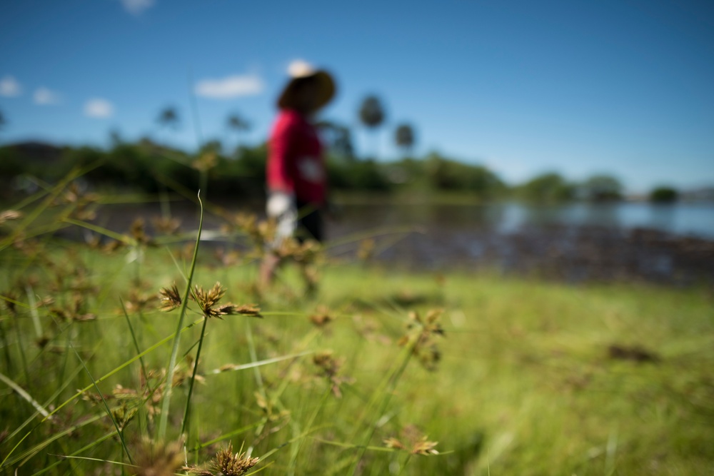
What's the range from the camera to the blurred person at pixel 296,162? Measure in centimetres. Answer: The camera is 260.1 centimetres from the blurred person at pixel 296,162.
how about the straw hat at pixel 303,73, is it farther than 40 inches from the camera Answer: Yes.
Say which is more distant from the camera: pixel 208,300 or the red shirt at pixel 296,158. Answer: The red shirt at pixel 296,158 is further.
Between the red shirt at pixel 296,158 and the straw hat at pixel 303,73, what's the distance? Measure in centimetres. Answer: Around 63.1 centimetres, point to point.
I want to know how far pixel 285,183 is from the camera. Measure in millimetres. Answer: The camera is 2537 millimetres from pixel 285,183.
